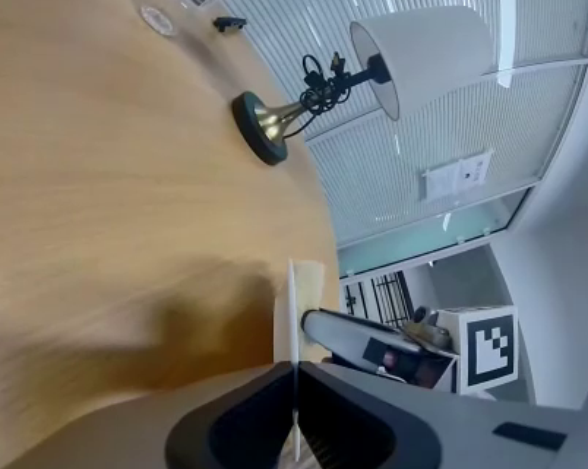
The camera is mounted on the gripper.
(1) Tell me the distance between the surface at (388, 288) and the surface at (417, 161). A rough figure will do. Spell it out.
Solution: one hundred sixty-five centimetres
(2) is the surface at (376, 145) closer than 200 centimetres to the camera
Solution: yes
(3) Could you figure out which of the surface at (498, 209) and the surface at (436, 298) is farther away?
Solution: the surface at (436, 298)
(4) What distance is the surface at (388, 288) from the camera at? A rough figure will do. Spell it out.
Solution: two hundred thirty-seven centimetres
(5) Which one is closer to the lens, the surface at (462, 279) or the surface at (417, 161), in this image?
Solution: the surface at (417, 161)
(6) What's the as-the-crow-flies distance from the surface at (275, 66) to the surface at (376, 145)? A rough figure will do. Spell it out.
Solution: sixty-two centimetres
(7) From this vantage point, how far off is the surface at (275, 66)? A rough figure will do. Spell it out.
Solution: seventy-five centimetres
